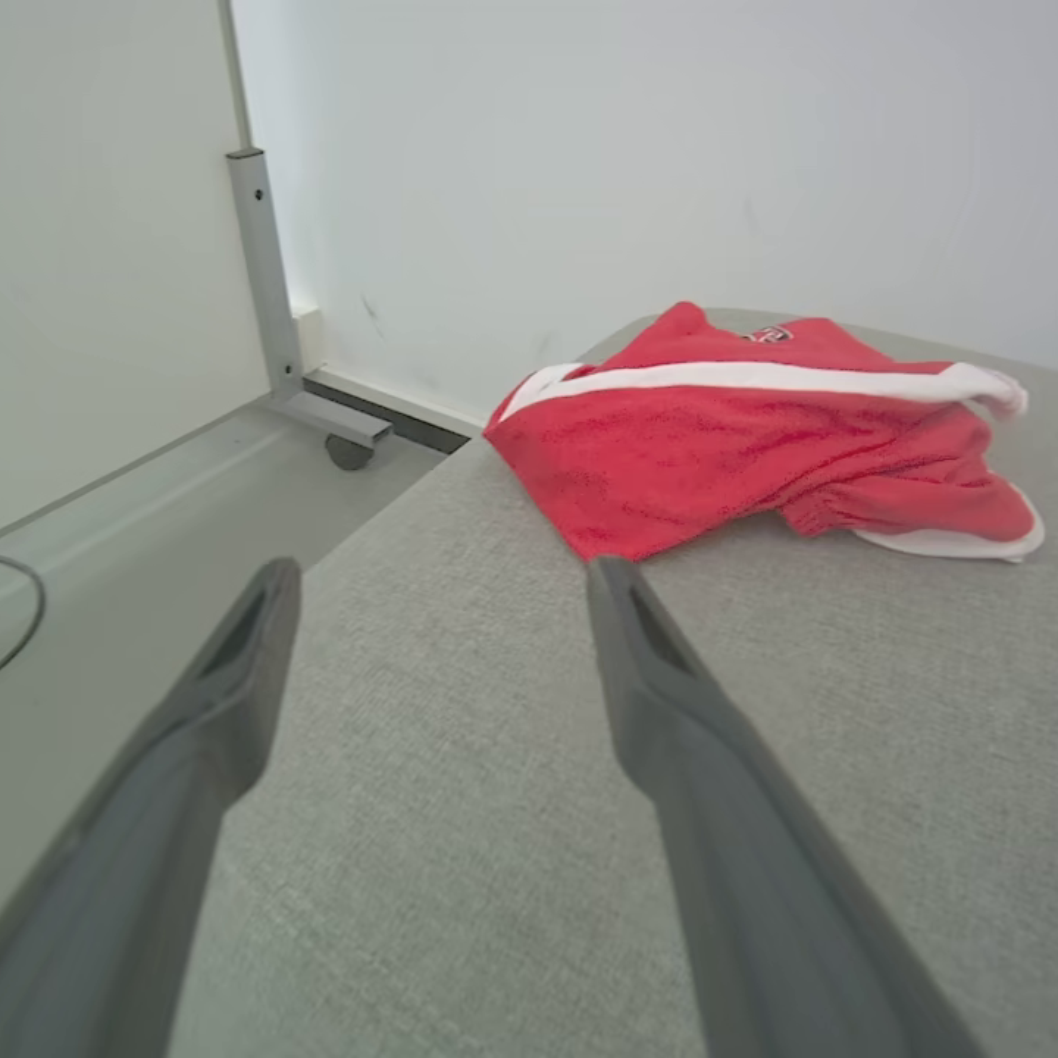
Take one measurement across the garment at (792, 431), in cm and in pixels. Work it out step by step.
True span ~ 18.9 cm
Edge pixels: (485, 431), (992, 431)
Apparent span = 992 - 485 = 507 px
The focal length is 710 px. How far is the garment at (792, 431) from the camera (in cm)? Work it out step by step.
Depth = focal length * true span / apparent span = 710 * 18.9 / 507 = 26.5 cm
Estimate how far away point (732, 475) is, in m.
0.26
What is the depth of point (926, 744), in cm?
20.5
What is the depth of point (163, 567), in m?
0.87
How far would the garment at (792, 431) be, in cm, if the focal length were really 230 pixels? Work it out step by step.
Depth = focal length * true span / apparent span = 230 * 18.9 / 507 = 8.6 cm
